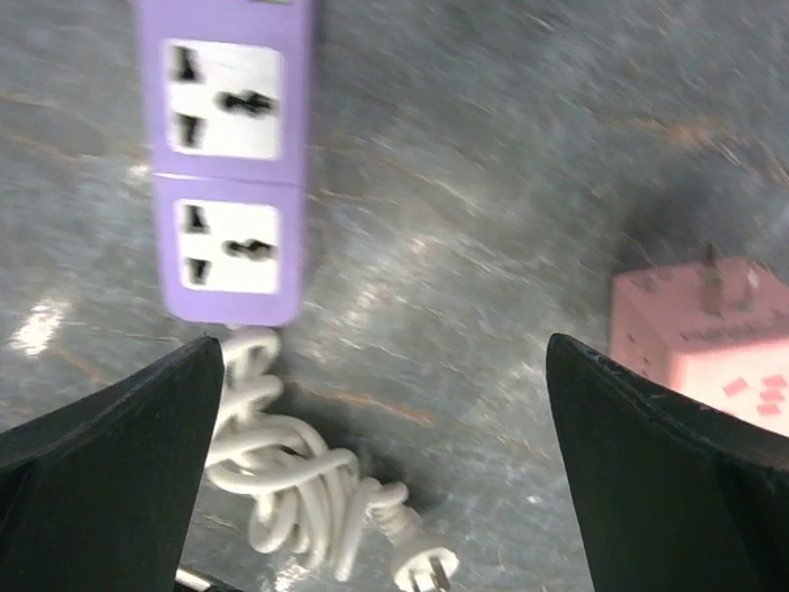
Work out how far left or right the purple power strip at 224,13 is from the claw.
4.5 centimetres to the left.
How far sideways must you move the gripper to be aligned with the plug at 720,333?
11.8 centimetres to the right.
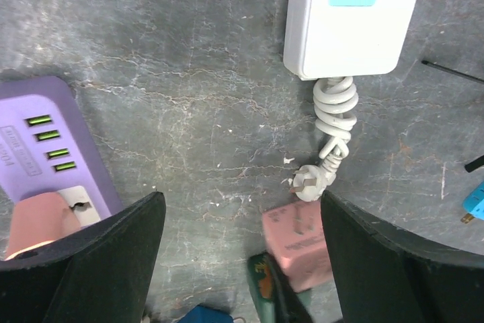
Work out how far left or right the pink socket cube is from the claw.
4.7 centimetres to the right.
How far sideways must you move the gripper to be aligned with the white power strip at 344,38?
6.6 centimetres to the right.
